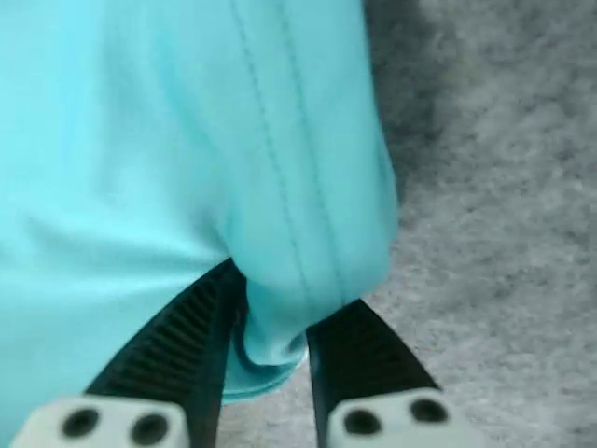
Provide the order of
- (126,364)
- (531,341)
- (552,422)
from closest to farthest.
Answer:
1. (126,364)
2. (531,341)
3. (552,422)

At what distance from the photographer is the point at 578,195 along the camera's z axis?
0.113m

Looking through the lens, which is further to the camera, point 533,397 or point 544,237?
point 533,397

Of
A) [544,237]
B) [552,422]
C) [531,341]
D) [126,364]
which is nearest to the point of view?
[126,364]

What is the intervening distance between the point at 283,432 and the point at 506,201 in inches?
5.02

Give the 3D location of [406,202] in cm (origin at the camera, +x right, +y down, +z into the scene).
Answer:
(3.0, -0.4, 11.4)

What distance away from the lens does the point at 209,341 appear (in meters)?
0.096

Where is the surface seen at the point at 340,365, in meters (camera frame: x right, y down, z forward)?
(0.010, 0.031, 0.090)

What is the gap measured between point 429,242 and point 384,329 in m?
0.034

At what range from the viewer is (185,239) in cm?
13.6

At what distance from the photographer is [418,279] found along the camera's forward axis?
0.426 feet

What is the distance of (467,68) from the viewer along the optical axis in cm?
9.5

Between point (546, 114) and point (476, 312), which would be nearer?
point (546, 114)

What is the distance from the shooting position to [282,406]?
0.165 meters

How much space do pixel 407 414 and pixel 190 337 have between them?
4.9cm

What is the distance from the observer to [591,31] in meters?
0.090

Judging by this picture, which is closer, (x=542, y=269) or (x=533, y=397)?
(x=542, y=269)

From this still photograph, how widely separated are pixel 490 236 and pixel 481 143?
30mm

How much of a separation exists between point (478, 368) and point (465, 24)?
117mm

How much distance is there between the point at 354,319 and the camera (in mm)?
104

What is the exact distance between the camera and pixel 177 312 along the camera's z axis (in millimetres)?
104

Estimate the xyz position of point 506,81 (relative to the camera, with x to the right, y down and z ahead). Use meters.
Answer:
(0.048, -0.031, 0.097)

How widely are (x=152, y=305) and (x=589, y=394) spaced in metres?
0.169
